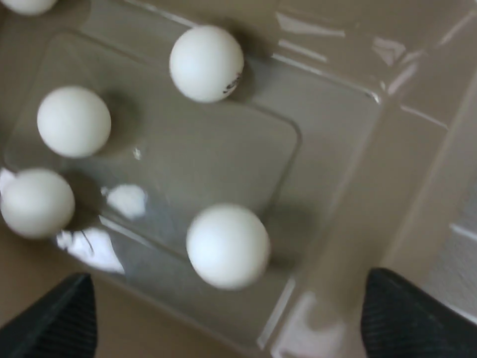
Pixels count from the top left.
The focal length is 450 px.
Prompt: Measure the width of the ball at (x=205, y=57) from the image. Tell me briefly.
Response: Somewhere near 3.8cm.

